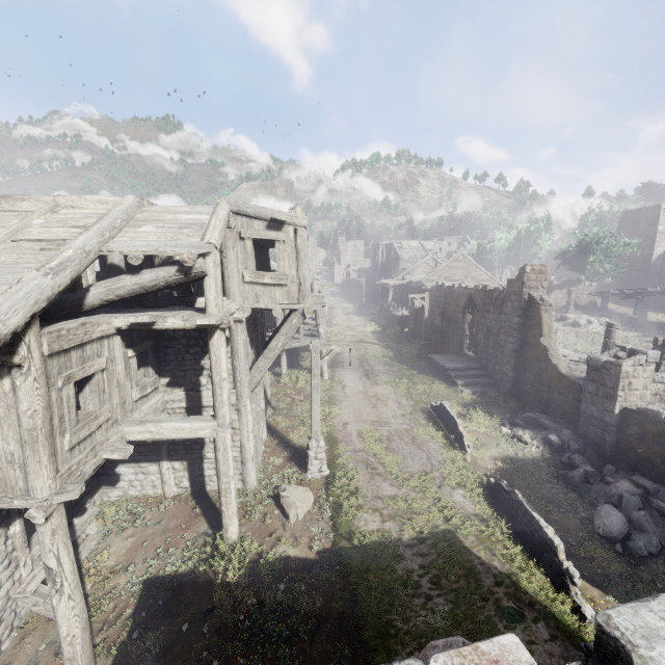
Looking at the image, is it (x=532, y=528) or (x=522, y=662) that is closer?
(x=522, y=662)

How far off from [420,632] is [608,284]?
151ft

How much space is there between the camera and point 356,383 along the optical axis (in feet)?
61.6

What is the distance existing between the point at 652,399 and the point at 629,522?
5.11 metres

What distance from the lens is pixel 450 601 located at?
7.63m

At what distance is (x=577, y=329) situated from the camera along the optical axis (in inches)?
1097

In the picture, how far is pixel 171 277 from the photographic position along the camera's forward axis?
303 inches

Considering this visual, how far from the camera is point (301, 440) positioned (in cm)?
1383

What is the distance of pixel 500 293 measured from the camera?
18.6 m

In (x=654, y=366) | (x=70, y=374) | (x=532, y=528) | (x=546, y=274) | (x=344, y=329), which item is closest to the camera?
(x=70, y=374)

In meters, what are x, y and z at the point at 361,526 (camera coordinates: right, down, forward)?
(0.82, 5.55, 9.53)

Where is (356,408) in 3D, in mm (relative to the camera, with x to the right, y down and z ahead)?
(1175, 3675, 16000)

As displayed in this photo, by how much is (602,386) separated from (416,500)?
8.10 meters

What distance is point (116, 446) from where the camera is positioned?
757cm

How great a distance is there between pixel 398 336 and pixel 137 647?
89.9 ft

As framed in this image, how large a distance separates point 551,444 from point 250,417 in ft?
37.9

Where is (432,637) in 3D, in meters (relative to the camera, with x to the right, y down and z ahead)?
(2.09, 6.34, 6.91)

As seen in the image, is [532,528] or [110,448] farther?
[532,528]

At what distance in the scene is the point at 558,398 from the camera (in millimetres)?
14602

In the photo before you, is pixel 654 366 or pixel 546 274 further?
pixel 546 274

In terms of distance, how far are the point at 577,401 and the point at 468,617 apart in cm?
1005

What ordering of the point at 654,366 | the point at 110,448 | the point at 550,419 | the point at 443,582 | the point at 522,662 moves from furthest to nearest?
the point at 550,419
the point at 654,366
the point at 443,582
the point at 110,448
the point at 522,662

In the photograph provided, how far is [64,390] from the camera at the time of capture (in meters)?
6.30
